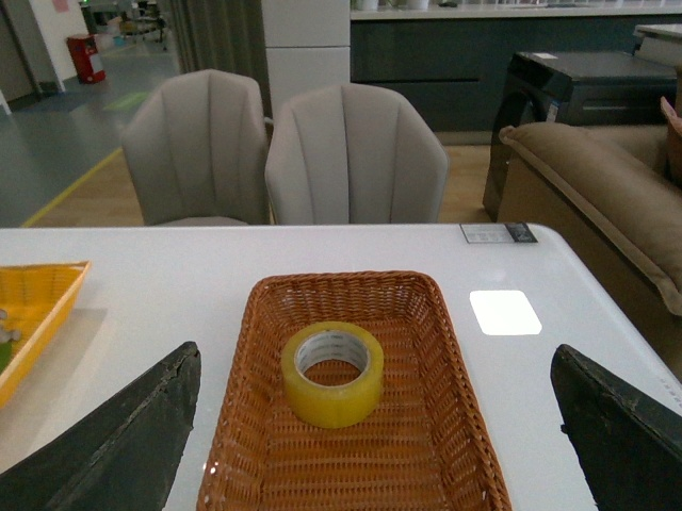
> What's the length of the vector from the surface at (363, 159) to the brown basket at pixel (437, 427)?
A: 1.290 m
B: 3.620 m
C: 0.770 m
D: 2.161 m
C
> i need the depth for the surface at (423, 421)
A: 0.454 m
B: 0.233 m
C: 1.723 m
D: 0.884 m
A
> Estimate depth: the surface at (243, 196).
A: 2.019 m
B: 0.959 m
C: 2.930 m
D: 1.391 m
D
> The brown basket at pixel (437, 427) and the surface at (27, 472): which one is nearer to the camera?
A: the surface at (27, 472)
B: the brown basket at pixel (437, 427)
A
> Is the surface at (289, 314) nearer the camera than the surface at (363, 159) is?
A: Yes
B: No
A
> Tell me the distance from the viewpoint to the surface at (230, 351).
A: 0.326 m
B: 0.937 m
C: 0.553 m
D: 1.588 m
C
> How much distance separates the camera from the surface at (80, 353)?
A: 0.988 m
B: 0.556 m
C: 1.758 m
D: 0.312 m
B
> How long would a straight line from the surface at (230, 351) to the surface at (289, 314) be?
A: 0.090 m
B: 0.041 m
A
